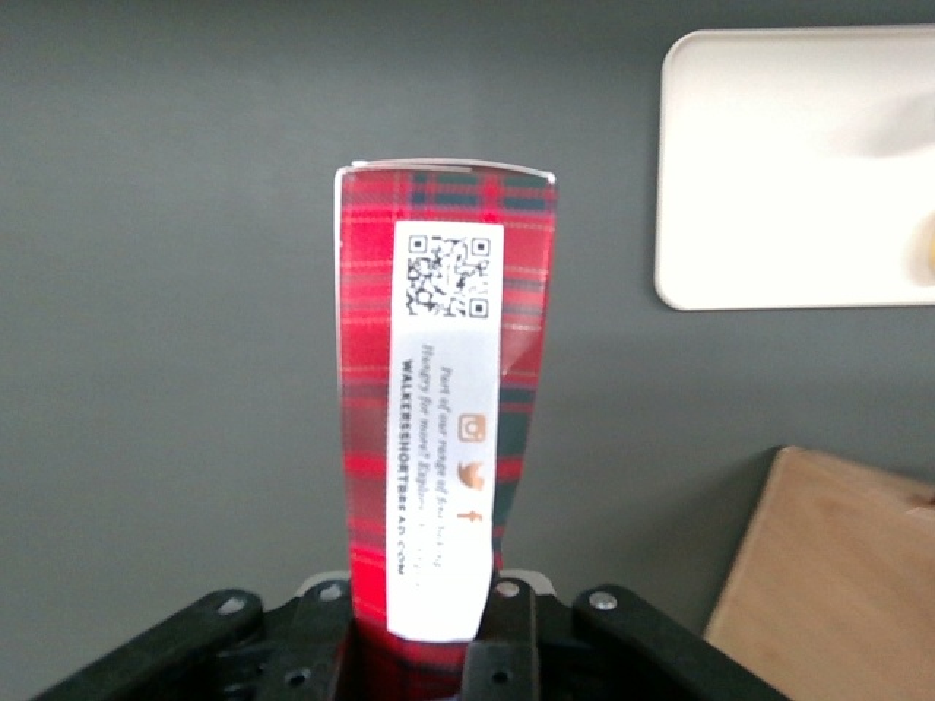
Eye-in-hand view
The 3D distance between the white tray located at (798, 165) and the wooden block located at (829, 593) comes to 41.0 centimetres.
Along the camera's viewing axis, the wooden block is 50.5 centimetres out.
